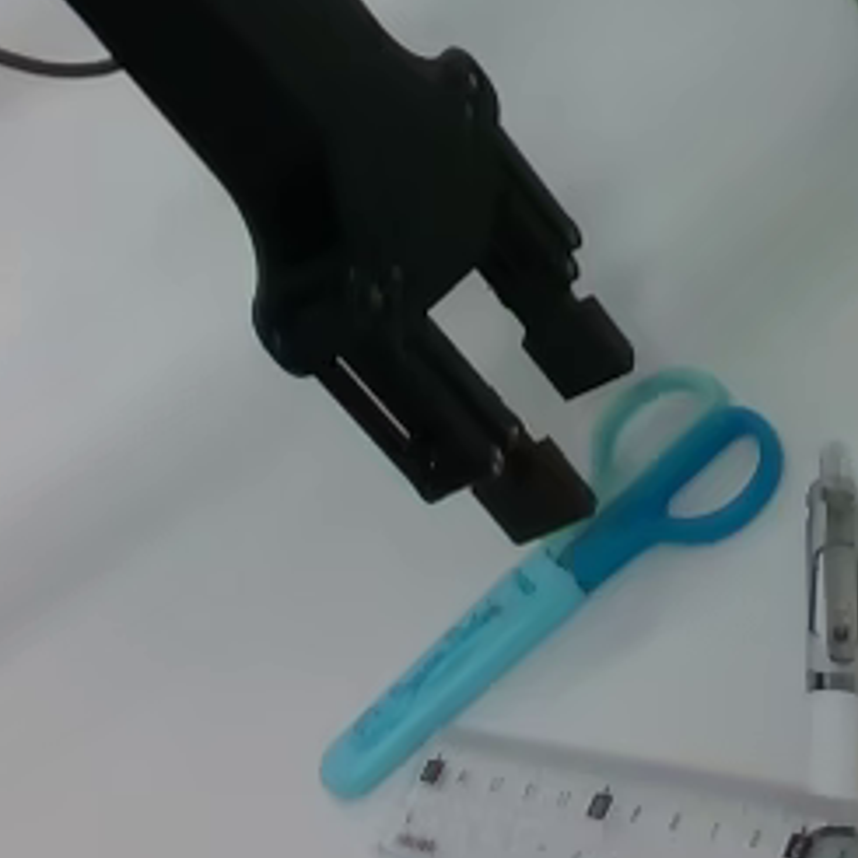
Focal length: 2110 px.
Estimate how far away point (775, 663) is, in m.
0.426
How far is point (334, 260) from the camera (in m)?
0.396
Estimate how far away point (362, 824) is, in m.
0.450
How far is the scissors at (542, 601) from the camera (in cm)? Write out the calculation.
Actual span ≈ 11.9 cm
Edge pixels: (348, 796), (737, 407)
Span in pixels = √((737 - 348)² + (796 - 407)²) = 550 px
Depth = focal length · actual span / span in pixels = 2110 · 11.9 / 550 = 45.7 cm
